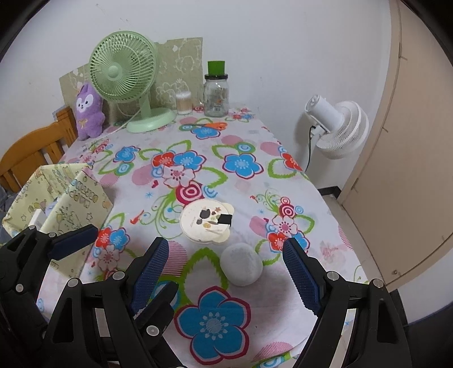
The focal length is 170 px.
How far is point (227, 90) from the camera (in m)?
0.472
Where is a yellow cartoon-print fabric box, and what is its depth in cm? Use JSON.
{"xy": [84, 203], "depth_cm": 19.0}
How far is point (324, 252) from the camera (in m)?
0.211
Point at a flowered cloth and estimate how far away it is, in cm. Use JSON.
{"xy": [230, 158], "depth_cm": 35.8}
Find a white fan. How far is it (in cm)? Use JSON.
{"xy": [340, 128], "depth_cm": 54.3}
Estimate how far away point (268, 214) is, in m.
0.261
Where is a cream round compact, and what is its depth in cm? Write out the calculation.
Location: (202, 221)
Endpoints: (180, 216), (230, 225)
Size in pixels = sqrt((230 - 180)**2 + (225 - 216)**2) = 51 px
Physical size ~ 7.3 cm
Depth = focal length * physical size / size in pixels = 170 * 7.3 / 51 = 24.3 cm
